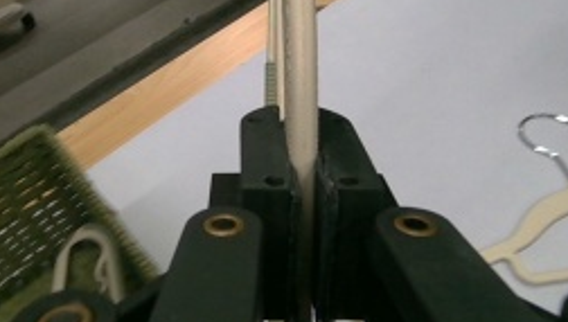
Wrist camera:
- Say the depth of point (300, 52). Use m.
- about 0.086 meters
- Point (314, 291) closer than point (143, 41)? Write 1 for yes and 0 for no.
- 1
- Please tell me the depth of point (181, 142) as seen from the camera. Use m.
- about 0.473 meters
